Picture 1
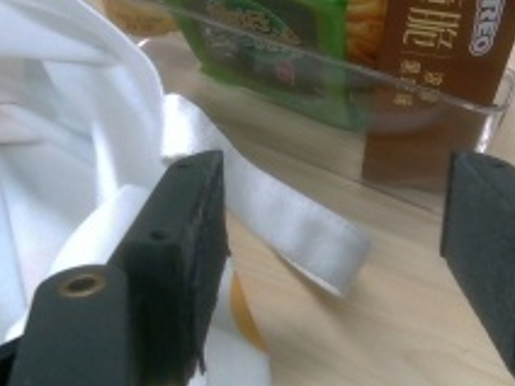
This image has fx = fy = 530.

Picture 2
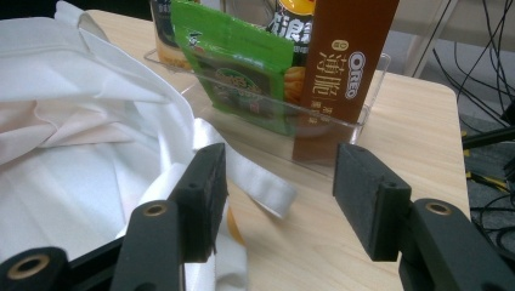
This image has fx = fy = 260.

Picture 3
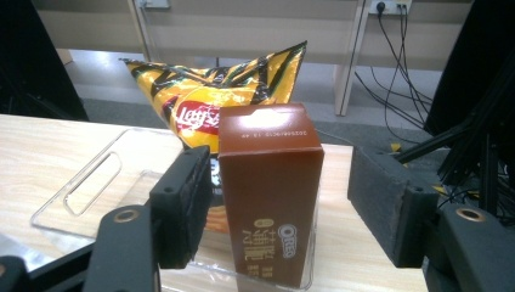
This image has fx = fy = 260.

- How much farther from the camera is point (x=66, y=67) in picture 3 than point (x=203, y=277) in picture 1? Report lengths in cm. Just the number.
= 214.0
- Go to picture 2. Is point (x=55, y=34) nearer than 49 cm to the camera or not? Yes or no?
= Yes.
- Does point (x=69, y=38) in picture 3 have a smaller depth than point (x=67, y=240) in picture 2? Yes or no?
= No.
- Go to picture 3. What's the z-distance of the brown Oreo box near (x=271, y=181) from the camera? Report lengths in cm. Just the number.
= 14.0
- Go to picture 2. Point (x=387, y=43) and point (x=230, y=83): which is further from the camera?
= point (x=387, y=43)
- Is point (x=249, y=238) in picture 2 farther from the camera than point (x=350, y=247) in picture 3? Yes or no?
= No.
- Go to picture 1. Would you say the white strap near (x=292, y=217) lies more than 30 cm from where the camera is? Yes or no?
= No.
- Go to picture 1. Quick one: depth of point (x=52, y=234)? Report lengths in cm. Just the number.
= 26.8
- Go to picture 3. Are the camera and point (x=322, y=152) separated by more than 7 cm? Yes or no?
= Yes.
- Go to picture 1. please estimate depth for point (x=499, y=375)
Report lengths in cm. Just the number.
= 22.1
